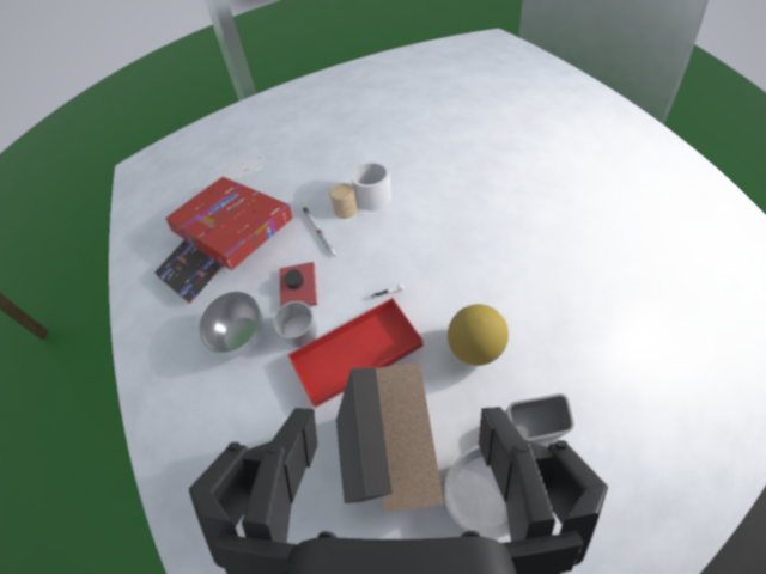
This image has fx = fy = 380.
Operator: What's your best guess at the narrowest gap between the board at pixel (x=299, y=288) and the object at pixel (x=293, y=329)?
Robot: 0.9 cm.
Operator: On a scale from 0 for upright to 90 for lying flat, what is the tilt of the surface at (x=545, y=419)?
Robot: 90°.
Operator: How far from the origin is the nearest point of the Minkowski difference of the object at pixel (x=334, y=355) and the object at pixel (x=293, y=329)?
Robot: 0.7 cm.
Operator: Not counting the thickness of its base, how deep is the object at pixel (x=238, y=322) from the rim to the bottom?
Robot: 3.7 cm.
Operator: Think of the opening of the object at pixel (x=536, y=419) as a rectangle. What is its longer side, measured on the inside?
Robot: 6.1 cm.
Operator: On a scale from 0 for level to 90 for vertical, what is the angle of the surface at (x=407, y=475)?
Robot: 0°.
